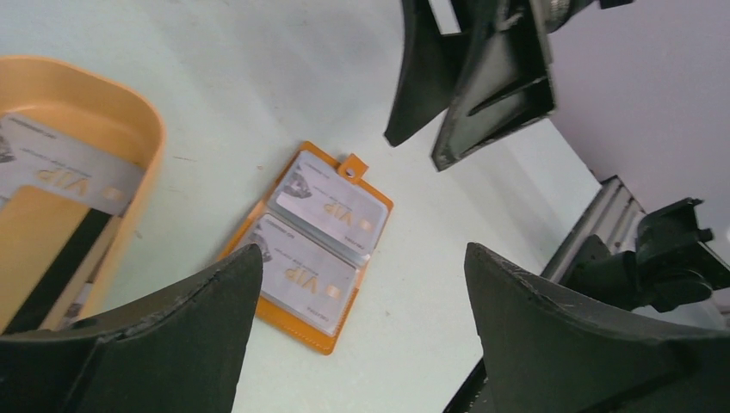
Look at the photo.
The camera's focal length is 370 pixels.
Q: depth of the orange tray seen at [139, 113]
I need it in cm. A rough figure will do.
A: About 25 centimeters
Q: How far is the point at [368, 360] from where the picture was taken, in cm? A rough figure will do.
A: About 28 centimeters
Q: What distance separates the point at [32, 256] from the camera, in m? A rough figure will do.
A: About 0.20 meters
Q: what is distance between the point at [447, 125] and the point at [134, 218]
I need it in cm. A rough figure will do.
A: About 19 centimeters
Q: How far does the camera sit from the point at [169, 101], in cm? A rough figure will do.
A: About 29 centimeters
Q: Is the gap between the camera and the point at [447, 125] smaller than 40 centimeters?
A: Yes
